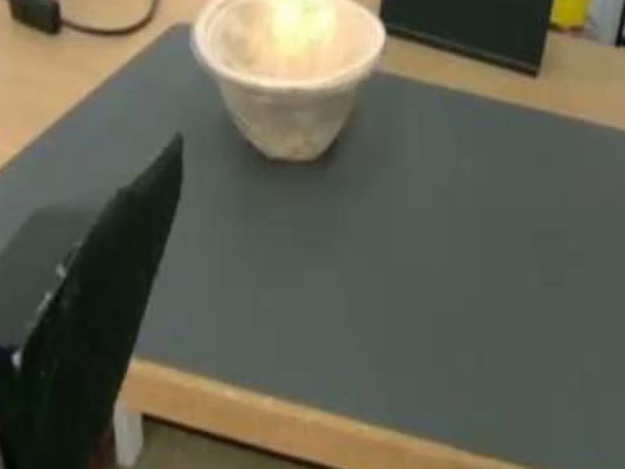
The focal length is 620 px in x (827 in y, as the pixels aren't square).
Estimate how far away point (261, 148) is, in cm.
47.4
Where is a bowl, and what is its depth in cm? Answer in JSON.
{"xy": [288, 52], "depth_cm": 56.0}
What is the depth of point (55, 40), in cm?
60.0
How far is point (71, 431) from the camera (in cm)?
9.4
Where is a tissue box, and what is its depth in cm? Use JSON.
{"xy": [474, 1], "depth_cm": 71.6}
